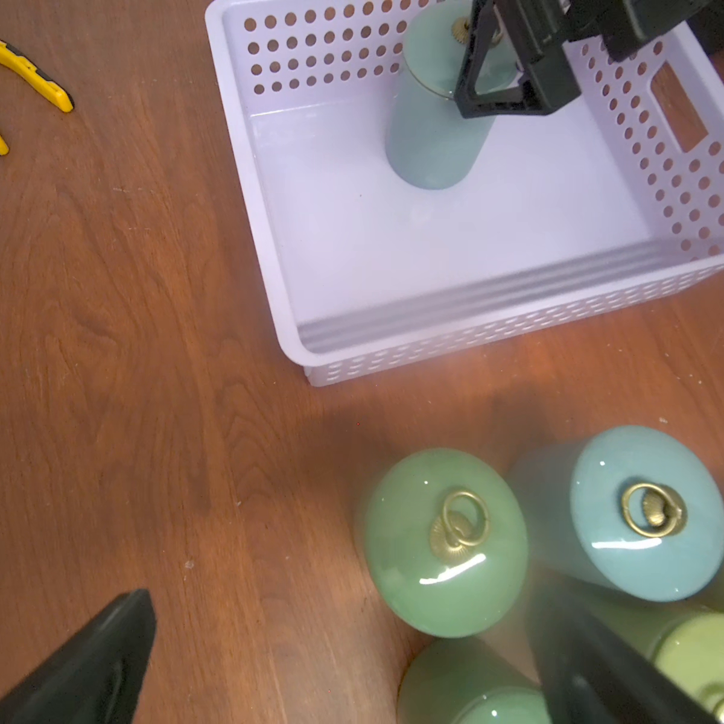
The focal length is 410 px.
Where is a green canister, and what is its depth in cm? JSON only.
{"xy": [443, 529], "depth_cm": 18.4}
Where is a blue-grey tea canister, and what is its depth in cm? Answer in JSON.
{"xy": [619, 499], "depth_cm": 19.6}
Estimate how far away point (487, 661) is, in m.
0.219
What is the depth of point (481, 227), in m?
0.334
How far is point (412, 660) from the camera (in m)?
0.254
